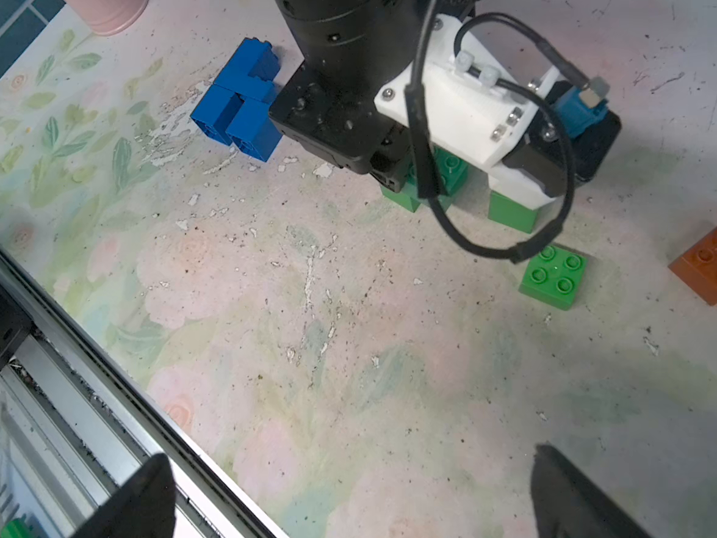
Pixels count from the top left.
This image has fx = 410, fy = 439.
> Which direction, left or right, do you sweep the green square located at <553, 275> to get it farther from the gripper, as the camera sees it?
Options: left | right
right
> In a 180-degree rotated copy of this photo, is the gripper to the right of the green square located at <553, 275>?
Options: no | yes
yes
